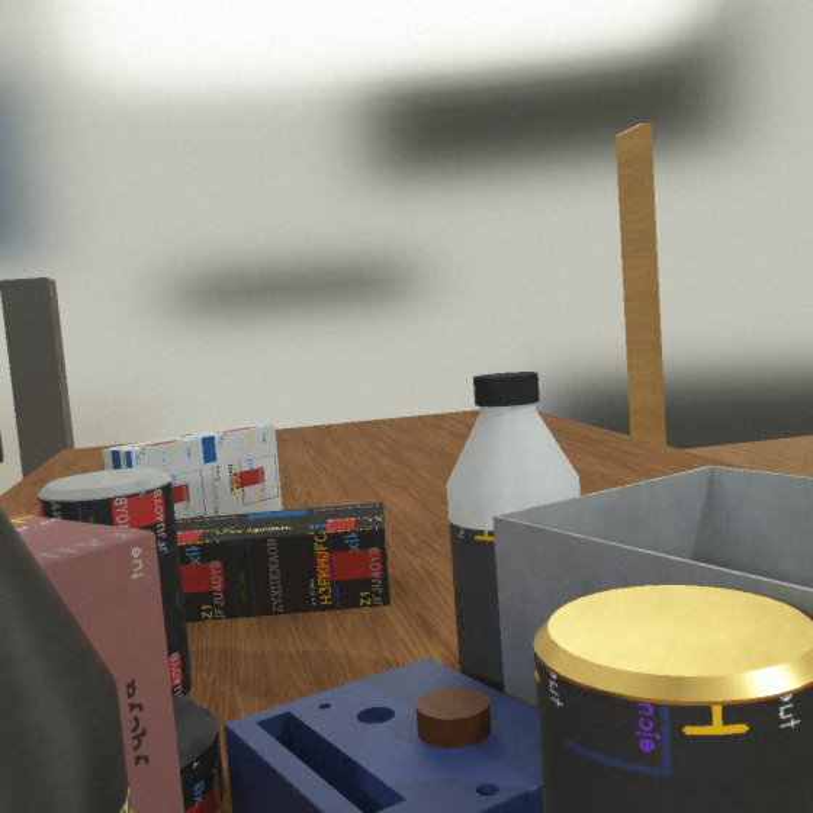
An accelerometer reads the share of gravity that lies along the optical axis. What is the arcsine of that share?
Approx. 6 deg.
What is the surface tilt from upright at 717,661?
Approx. 90 deg.
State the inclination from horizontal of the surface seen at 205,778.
Approx. 90 deg.
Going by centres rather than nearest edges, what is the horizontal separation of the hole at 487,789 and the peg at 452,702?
Approx. 4.5 centimetres.
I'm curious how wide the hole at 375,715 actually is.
Approx. 1.5 centimetres.
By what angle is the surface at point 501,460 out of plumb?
Approx. 29 deg.
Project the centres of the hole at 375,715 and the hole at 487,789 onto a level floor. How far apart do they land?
Approx. 7.3 centimetres.
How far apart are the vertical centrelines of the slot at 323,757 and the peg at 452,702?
Approx. 5.0 centimetres.
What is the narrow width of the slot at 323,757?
Approx. 1.5 centimetres.
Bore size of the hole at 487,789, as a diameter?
Approx. 0.7 centimetres.
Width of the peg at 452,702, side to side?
Approx. 2.8 centimetres.
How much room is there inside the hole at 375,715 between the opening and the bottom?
Approx. 0.6 centimetres.
